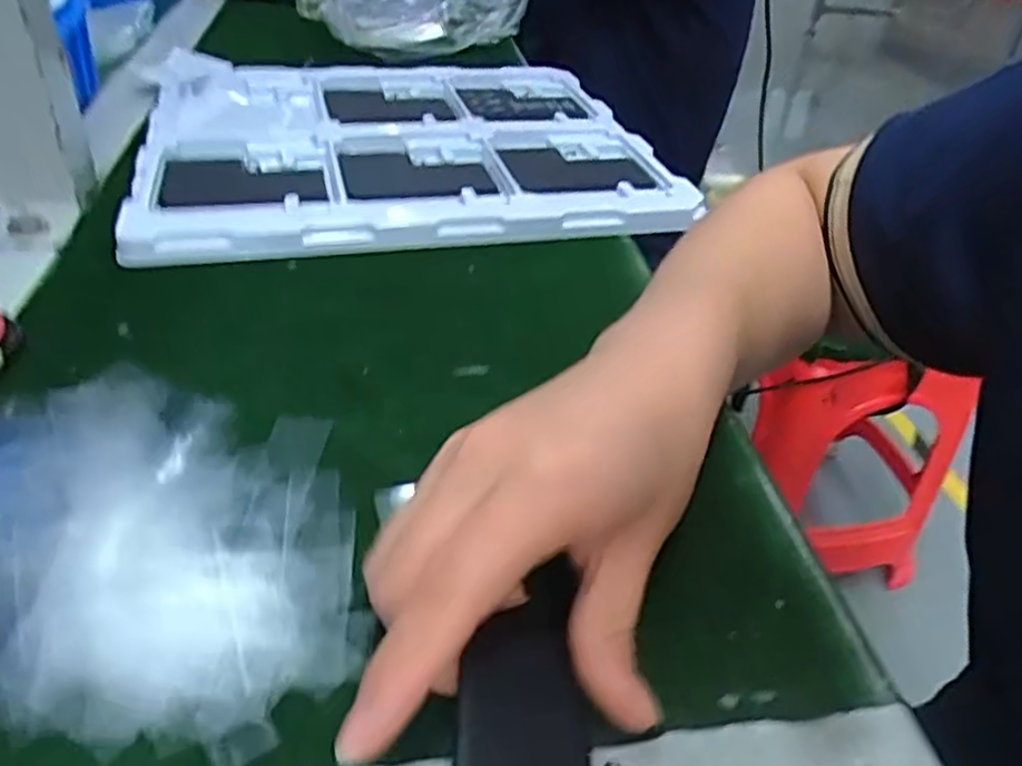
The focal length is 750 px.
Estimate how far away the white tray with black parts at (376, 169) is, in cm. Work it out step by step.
Endpoints: (118, 210), (706, 206)
Real size ≈ 39.5 cm
Apparent size = sqrt((706 - 118)^2 + (210 - 206)^2) = 588 px
Distance = focal length * real size / apparent size = 750 * 39.5 / 588 = 50.4 cm
